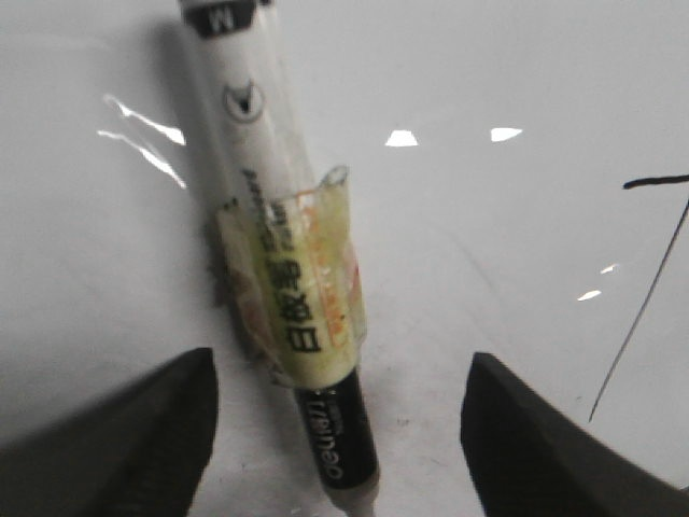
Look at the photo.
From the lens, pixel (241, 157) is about 9.2 centimeters away.
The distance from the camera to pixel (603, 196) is 17.0 centimeters.
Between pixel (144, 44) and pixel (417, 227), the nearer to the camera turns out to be pixel (144, 44).
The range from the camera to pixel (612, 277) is 18.3 centimeters.
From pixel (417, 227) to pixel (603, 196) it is 6.8 centimeters.
